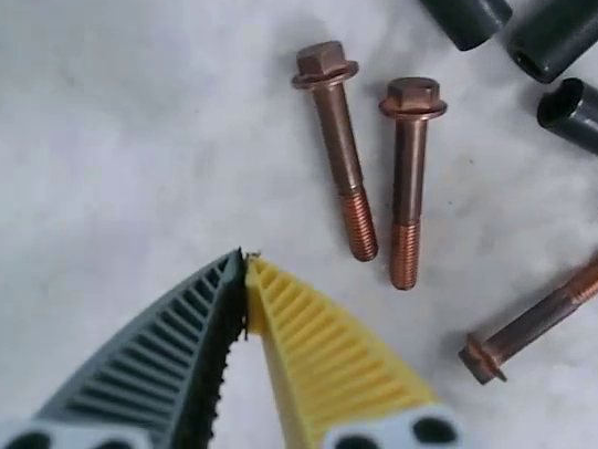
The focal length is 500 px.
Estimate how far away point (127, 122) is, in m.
0.164
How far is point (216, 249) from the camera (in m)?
0.179
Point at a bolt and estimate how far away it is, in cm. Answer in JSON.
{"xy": [410, 177], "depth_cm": 16.4}
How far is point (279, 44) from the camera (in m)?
0.160
